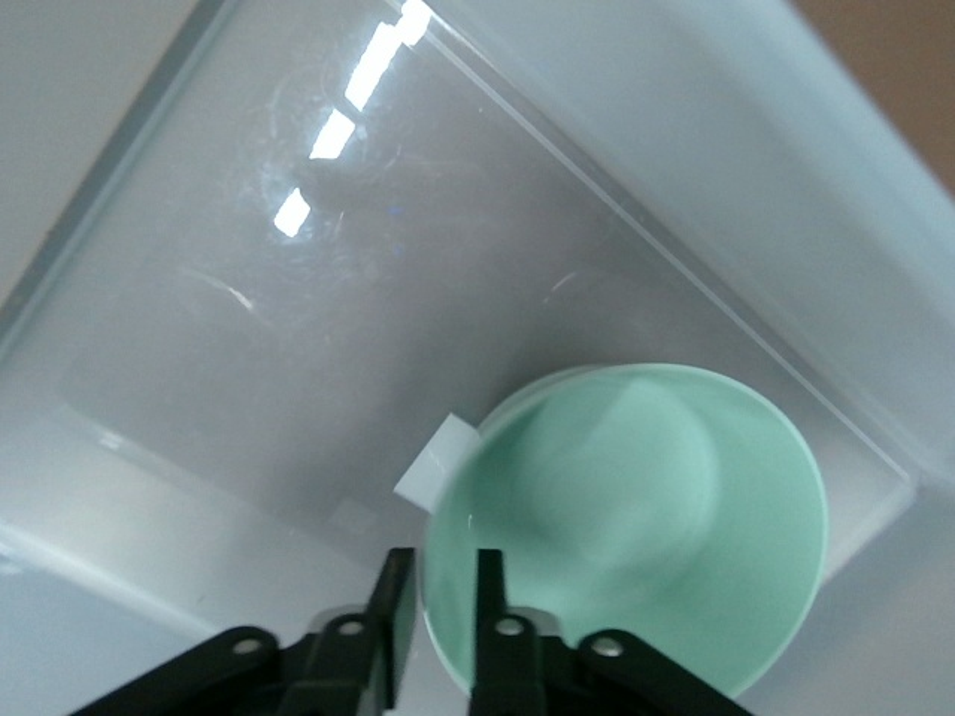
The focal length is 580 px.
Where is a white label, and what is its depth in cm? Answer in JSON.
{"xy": [433, 461], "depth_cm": 20.7}
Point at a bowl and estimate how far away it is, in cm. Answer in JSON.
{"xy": [642, 521], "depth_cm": 20.5}
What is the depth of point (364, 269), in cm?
18.3
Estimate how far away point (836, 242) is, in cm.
19.6
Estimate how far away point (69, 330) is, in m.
0.179
